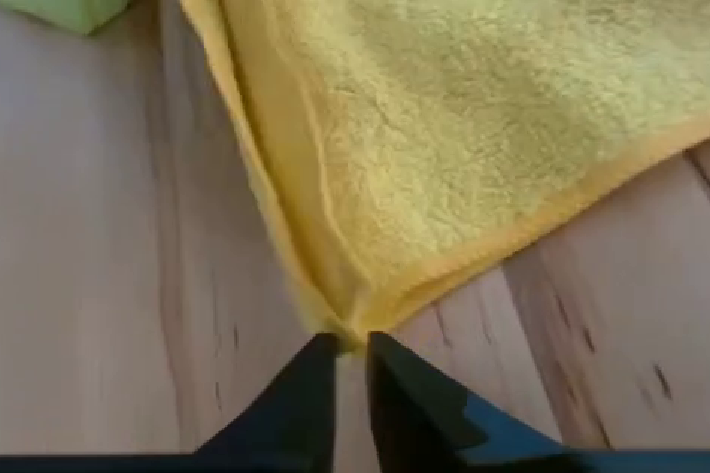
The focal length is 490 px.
I want to touch the yellow towel located at (x=446, y=118). How should I move, in my own frame?
a: right 1.2 inches, up 1.9 inches, forward 1.7 inches
b: left 1.2 inches, down 1.9 inches, forward 1.7 inches
c: right 1.2 inches, down 1.9 inches, forward 1.7 inches
d: left 1.2 inches, up 1.9 inches, forward 1.7 inches
Answer: a: right 1.2 inches, up 1.9 inches, forward 1.7 inches
